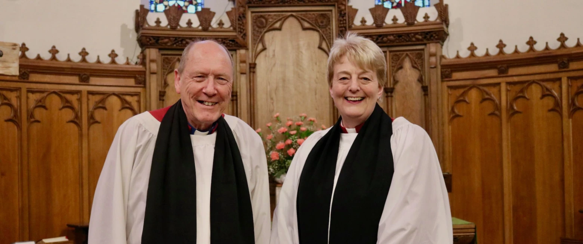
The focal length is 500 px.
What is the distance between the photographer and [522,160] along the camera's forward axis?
5.95m

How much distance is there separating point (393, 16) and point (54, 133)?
4407 mm

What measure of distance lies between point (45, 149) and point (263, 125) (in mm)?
2606

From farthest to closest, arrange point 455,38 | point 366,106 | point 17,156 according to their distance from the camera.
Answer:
point 455,38
point 17,156
point 366,106

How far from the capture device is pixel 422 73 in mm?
6426

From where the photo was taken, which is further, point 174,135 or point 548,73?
point 548,73

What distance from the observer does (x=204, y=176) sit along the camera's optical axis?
8.33 ft

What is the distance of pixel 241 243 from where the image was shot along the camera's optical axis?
2.47 metres

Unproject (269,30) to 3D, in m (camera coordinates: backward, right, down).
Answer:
(-6.60, -0.29, -1.20)

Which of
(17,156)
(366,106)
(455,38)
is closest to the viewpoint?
(366,106)

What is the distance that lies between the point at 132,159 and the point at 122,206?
0.22 m

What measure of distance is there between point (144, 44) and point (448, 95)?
3887mm

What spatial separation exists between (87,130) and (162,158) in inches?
163

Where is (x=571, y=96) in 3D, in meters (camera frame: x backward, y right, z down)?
(-5.71, 3.17, -0.29)

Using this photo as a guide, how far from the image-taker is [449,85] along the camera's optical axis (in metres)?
6.37

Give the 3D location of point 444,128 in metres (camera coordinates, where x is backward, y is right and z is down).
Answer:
(-6.34, 1.93, 0.09)

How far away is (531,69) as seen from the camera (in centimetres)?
596

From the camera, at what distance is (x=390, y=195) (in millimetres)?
2211

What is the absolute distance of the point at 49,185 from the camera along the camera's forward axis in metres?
5.89

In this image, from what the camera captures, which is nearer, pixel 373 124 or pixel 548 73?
pixel 373 124

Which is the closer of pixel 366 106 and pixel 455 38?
pixel 366 106

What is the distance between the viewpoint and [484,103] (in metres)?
6.18

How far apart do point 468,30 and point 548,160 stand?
6.44 ft
